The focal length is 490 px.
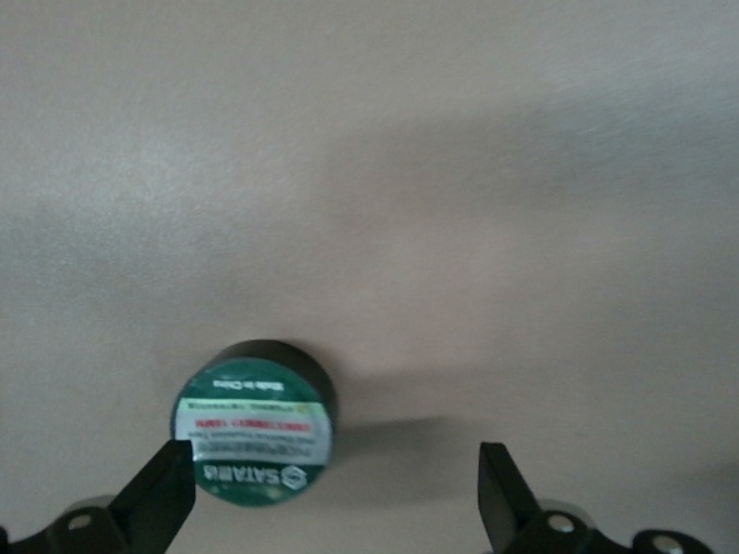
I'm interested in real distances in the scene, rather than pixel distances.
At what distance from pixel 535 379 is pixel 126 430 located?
141 millimetres

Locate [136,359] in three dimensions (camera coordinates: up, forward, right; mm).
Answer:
(-28, 162, -79)

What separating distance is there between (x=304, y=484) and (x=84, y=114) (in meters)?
0.131

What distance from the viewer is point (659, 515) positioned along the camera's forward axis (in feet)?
0.530

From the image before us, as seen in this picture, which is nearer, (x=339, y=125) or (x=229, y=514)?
(x=339, y=125)

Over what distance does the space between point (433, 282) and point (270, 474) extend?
0.077 meters

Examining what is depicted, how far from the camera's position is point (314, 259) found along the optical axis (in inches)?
5.98

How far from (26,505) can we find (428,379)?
157mm

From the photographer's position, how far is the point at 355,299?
0.154 m

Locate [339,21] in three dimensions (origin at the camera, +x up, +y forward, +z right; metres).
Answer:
(0.072, 0.138, -0.008)

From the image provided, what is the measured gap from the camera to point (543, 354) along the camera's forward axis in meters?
0.154

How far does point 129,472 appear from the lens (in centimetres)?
17.1

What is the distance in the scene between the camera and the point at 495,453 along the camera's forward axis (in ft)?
0.452

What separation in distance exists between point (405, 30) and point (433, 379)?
0.345ft

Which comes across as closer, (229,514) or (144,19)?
(144,19)

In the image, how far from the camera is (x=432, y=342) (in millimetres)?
155

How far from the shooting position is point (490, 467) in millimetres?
133

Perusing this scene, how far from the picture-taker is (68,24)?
0.468 feet

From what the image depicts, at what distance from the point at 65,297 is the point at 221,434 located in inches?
2.83

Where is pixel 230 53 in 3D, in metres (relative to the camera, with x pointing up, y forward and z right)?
(0.065, 0.142, -0.040)

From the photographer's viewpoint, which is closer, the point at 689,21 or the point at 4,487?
the point at 689,21
